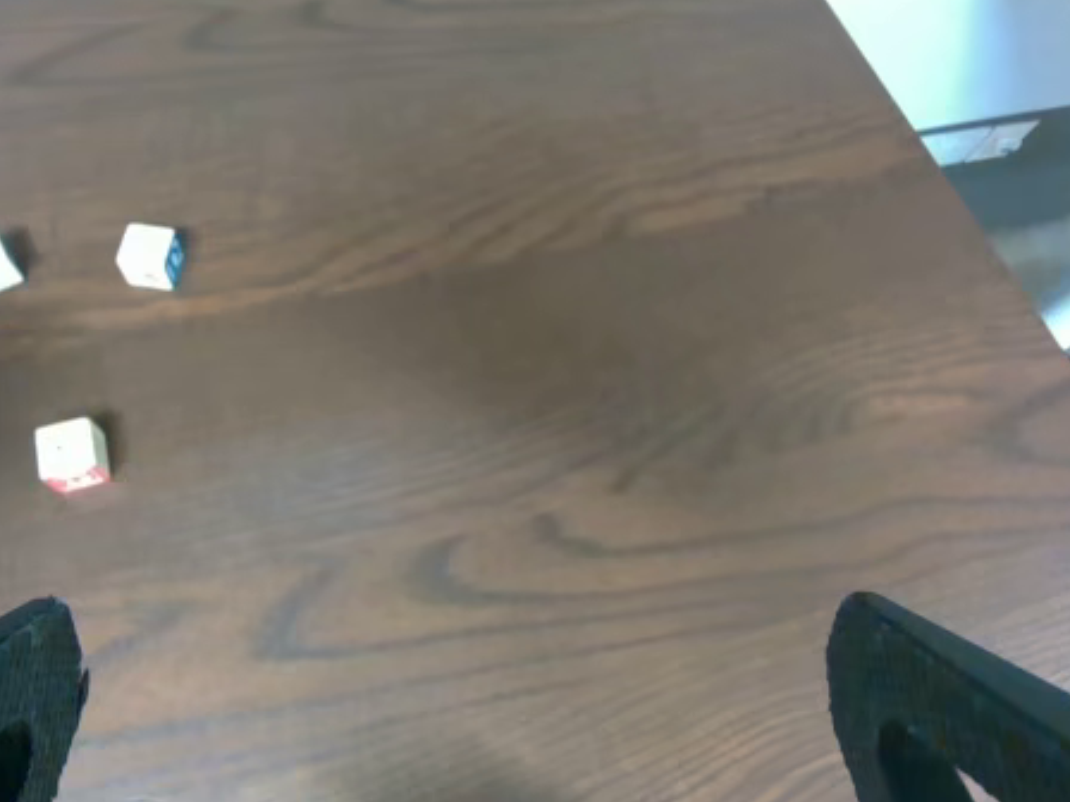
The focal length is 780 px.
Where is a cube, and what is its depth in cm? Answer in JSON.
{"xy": [149, 256], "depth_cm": 49.6}
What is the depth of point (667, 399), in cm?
50.7
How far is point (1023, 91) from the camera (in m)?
1.216
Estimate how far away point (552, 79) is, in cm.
62.3
